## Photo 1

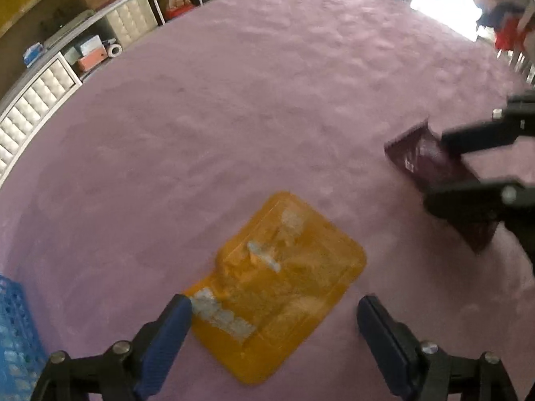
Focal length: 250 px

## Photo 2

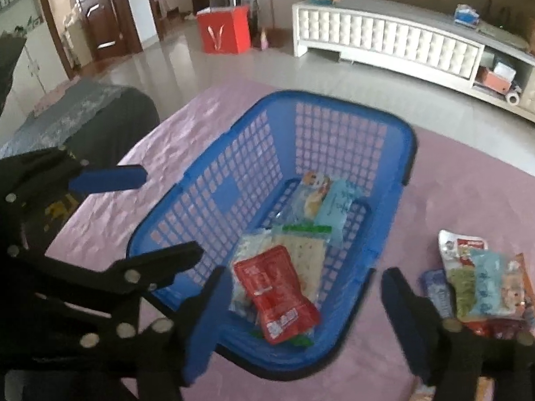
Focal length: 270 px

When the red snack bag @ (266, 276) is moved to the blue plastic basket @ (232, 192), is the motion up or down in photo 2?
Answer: up
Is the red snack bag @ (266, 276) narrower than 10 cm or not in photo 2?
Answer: yep
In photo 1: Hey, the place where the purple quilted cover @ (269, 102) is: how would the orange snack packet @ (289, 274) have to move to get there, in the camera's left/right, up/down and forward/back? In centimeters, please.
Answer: 1.1 left, 11.9 up, 4.5 forward
